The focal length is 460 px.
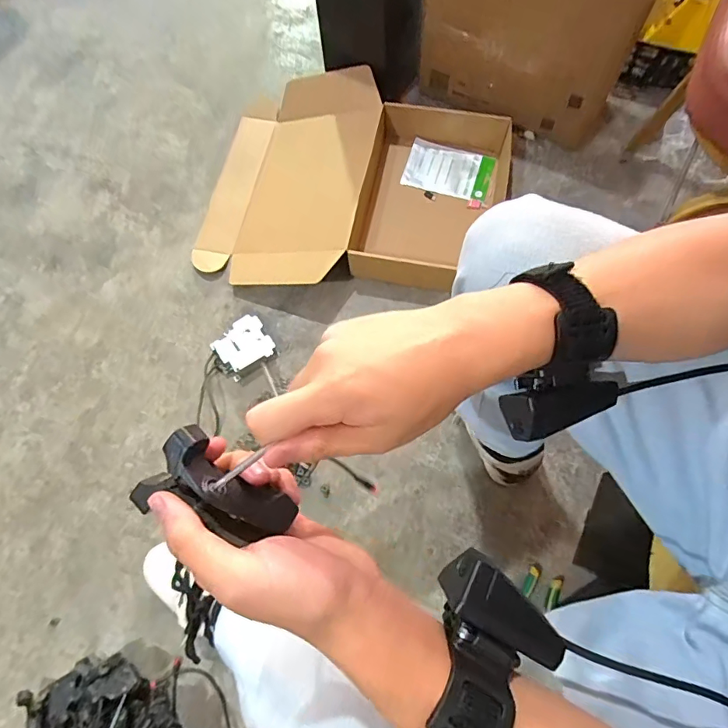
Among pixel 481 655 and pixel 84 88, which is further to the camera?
pixel 84 88

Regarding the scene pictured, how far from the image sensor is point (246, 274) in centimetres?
89.0

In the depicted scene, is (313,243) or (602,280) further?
(313,243)

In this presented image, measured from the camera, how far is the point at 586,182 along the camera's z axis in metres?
0.953

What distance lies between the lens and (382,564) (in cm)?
76.4

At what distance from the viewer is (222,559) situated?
0.672ft

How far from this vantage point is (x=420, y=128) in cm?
101.5

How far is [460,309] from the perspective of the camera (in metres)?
0.262

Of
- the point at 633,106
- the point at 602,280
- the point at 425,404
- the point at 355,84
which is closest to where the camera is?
the point at 425,404

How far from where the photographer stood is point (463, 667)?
0.232 meters

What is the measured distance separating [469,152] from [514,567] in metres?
0.838

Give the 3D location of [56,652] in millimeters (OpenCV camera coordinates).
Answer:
(-486, 455, 734)

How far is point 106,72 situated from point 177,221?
47.9cm

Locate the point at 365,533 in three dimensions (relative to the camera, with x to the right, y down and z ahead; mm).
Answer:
(3, 283, 778)

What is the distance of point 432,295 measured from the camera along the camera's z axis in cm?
89.3

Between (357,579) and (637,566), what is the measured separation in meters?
0.617

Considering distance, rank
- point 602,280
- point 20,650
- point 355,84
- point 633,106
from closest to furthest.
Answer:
point 602,280 → point 20,650 → point 355,84 → point 633,106

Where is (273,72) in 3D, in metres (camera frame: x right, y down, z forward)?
(-0.223, -0.718, 1.145)

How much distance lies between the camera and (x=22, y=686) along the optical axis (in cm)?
71.5

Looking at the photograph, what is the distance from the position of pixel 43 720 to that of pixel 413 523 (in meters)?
0.606

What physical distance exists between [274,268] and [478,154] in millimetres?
529

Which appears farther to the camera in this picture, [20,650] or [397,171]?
[397,171]

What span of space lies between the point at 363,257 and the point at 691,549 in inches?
25.01
